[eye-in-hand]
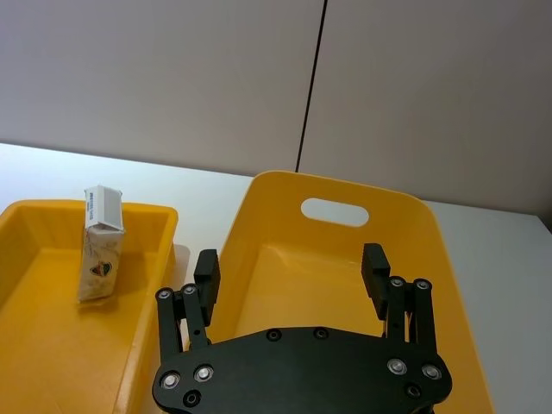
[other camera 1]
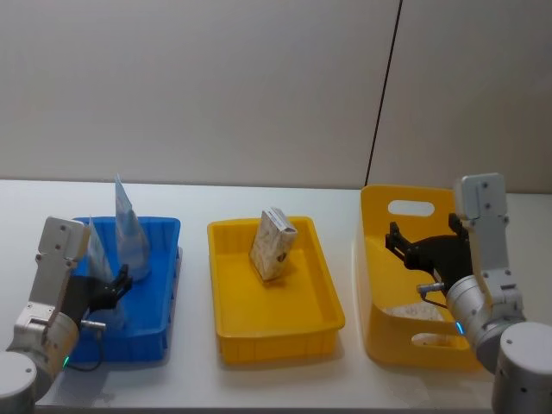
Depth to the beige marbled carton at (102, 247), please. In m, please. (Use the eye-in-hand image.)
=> 0.318 metres.
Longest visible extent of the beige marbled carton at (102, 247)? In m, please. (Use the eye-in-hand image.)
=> 0.122 metres.
